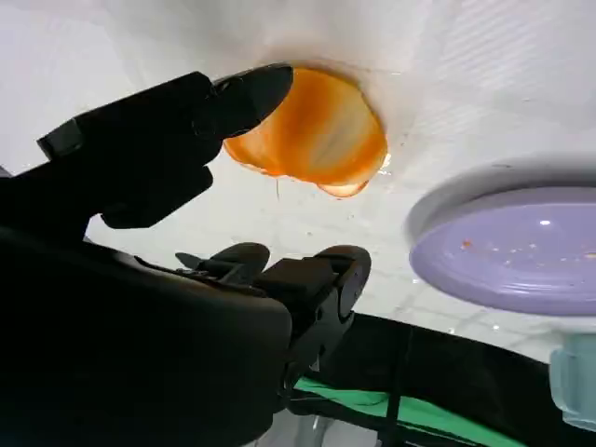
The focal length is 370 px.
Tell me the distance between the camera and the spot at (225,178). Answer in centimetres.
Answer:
Relative to the camera, the spot at (225,178) sits at a depth of 33.0cm.
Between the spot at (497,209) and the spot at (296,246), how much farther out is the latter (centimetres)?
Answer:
The depth offset of the spot at (296,246) relative to the spot at (497,209) is 19.7cm.
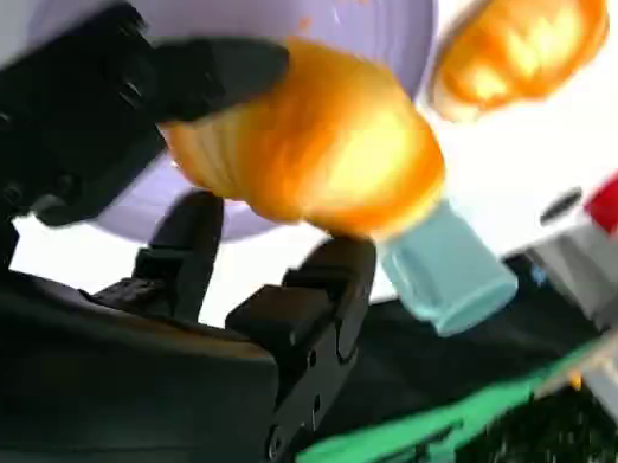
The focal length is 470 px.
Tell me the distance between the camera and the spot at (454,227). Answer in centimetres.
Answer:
Relative to the camera, the spot at (454,227) sits at a depth of 41.0cm.
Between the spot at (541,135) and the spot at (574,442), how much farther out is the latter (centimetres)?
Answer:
The depth offset of the spot at (574,442) relative to the spot at (541,135) is 312.9cm.
